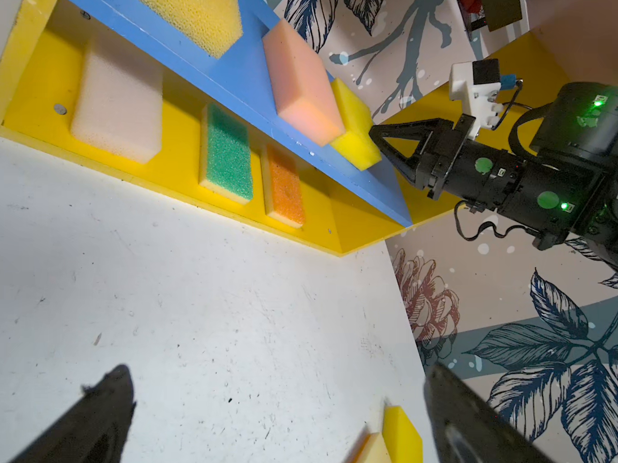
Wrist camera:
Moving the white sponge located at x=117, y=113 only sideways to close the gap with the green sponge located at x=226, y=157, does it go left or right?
right
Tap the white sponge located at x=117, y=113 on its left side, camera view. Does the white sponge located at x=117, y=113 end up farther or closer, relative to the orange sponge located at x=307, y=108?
closer
